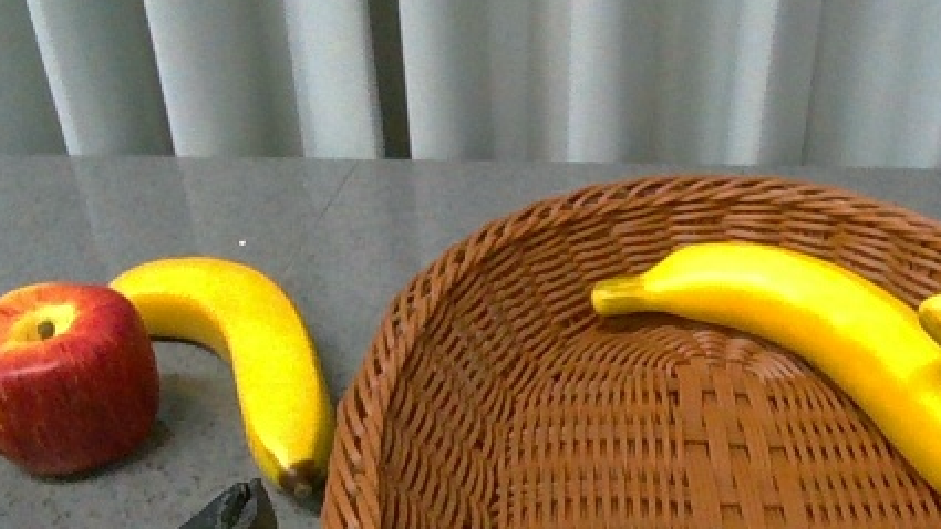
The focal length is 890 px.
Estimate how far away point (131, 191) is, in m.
0.588
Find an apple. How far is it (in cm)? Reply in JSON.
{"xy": [56, 361], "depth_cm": 31.1}
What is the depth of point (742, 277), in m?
0.378
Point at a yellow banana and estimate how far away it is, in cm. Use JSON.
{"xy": [793, 299], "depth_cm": 36.3}
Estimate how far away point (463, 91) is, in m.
0.623
